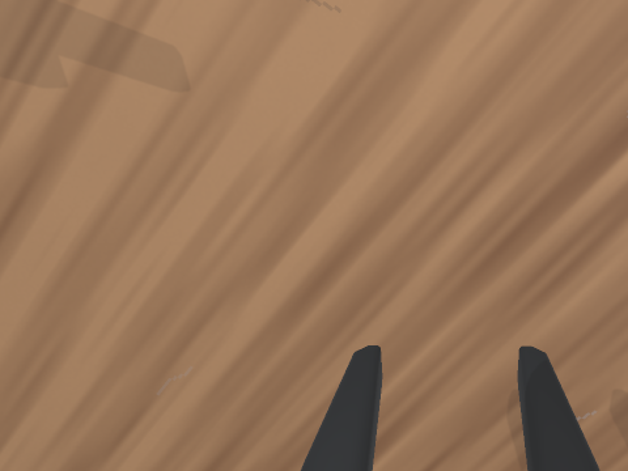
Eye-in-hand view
(1) Could you work out how far sideways the hand must move to line up with the surface at [7, 442]? (Unit: cm) No need to be exact. Don't use digits.
Solution: Left: nine centimetres.
(2) Determine whether the surface at [365, 153] is within 10 centimetres of the end-effector fingertips. Return a boolean.
Solution: True
(3) how much further does the gripper need to advance to be level with the surface at [7, 442]
(Unit: cm) No need to be exact. Don't use digits.
Solution: Four centimetres.
